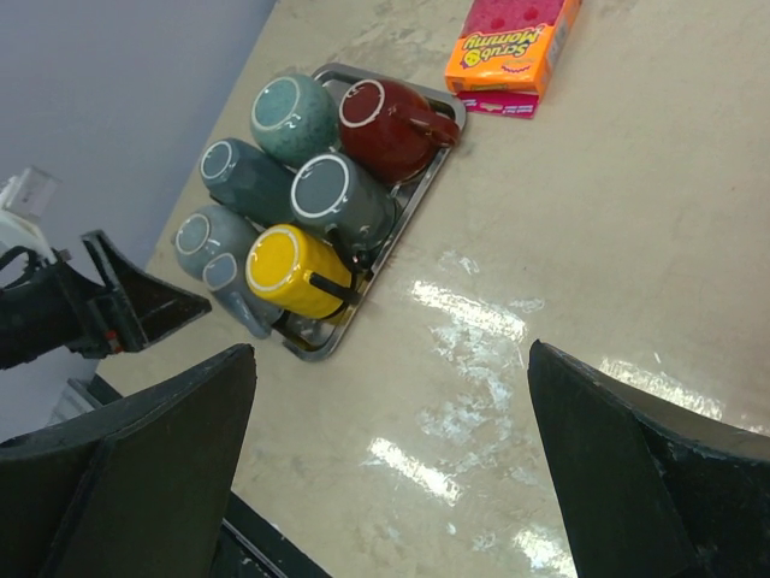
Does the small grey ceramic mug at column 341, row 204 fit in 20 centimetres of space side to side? Yes
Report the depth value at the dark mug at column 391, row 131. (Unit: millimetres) About 496 millimetres
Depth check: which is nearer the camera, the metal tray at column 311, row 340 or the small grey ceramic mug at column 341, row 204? The small grey ceramic mug
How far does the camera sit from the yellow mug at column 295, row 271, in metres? About 0.474 metres
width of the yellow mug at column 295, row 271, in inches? About 3.1 inches
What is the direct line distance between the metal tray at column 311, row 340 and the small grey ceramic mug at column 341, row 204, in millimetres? About 170 millimetres
